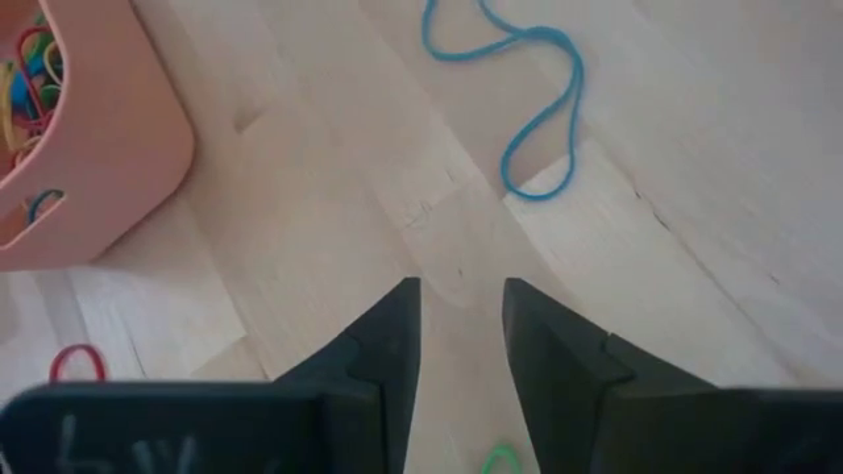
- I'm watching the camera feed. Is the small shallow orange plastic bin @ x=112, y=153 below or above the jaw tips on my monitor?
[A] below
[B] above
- B
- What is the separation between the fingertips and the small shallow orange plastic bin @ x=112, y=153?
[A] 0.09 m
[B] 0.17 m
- B
